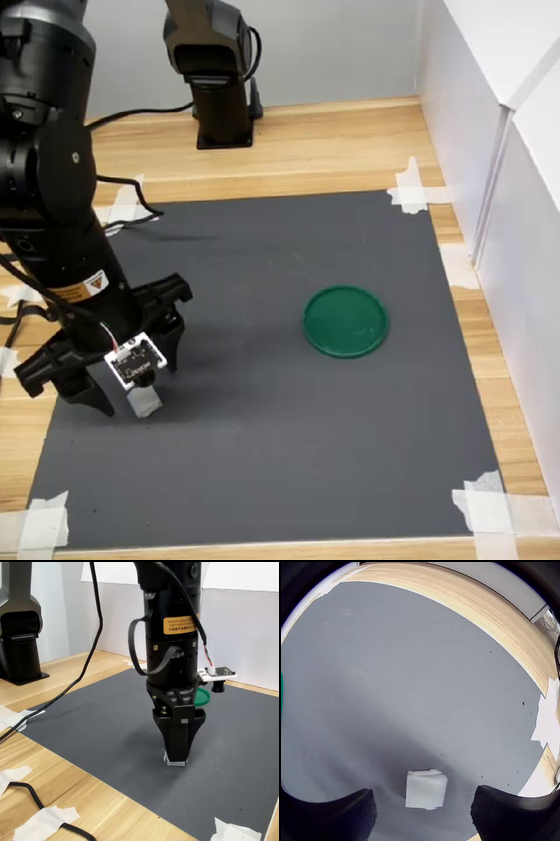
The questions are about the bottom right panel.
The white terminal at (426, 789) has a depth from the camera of 9cm.
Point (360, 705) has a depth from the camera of 10cm.
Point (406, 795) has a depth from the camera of 9cm.
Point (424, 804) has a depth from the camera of 9cm.
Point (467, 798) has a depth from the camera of 9cm.
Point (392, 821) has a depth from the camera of 9cm.
